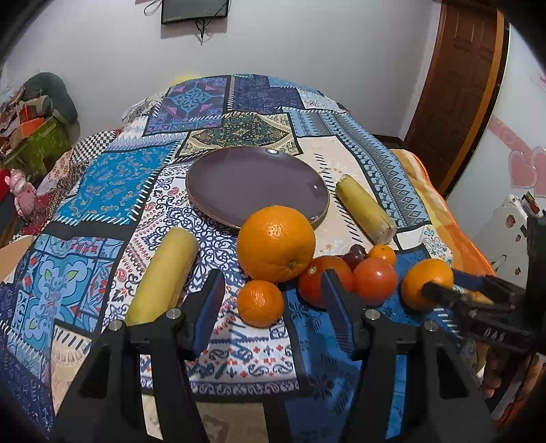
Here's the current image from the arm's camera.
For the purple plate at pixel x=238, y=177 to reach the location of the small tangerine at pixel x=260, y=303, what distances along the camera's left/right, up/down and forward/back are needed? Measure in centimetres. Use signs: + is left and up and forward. (-4.1, -12.2, -15.2)
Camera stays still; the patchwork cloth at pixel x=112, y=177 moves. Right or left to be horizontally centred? right
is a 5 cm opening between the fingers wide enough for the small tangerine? yes
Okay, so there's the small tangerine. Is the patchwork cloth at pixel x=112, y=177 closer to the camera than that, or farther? farther
